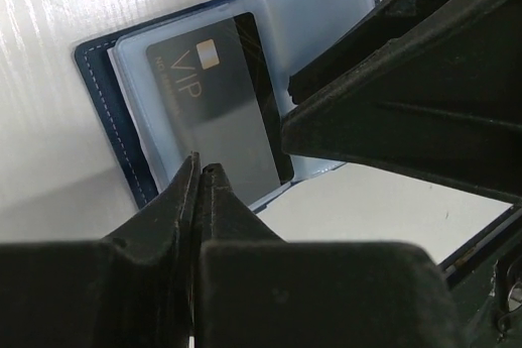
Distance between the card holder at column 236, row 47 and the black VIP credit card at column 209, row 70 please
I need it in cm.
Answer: 1.7 centimeters.
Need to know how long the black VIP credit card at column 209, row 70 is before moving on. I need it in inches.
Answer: 3.3 inches.
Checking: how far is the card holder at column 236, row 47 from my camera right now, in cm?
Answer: 17.4 centimeters.
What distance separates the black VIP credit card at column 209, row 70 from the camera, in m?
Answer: 0.169 meters.
